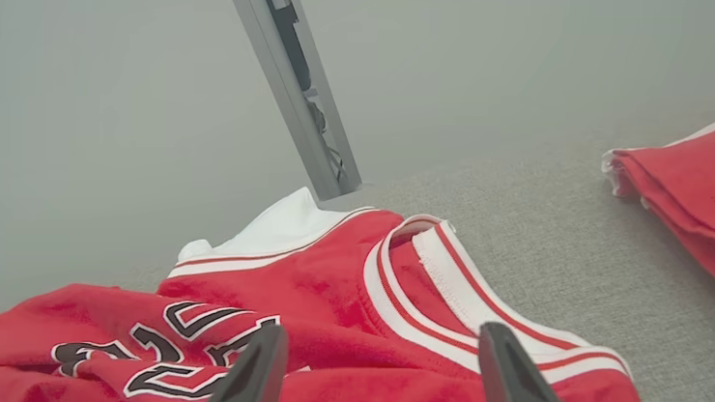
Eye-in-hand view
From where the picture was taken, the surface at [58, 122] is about 652 mm away.
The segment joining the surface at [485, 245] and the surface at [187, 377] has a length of 169 mm.
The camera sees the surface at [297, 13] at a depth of 614 mm.
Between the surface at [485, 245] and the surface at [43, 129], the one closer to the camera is the surface at [485, 245].
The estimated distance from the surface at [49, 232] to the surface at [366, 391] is 719 mm.
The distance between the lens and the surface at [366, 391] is 170 mm.
